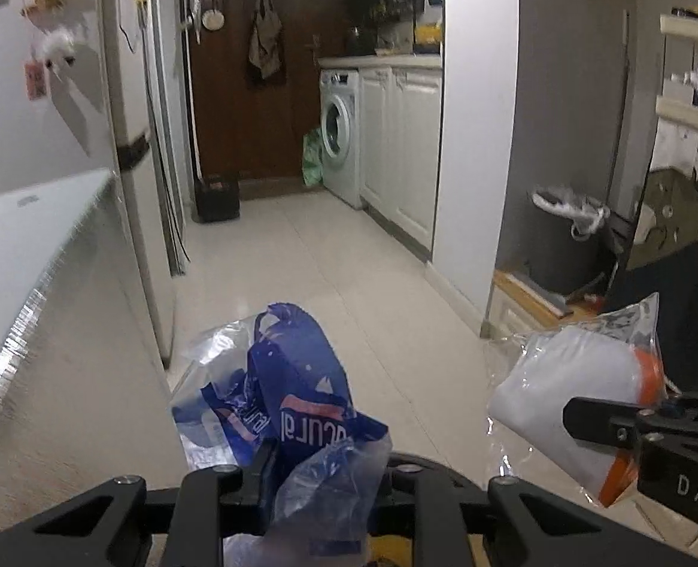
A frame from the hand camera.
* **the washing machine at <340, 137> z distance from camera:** 258 centimetres
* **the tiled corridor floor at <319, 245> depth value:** 222 centimetres
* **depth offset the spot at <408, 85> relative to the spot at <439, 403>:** 58 centimetres
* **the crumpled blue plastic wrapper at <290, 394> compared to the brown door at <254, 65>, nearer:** the crumpled blue plastic wrapper
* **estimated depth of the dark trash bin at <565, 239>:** 119 centimetres
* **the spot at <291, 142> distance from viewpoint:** 315 centimetres
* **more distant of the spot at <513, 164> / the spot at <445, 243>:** the spot at <445, 243>
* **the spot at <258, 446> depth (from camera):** 13 centimetres
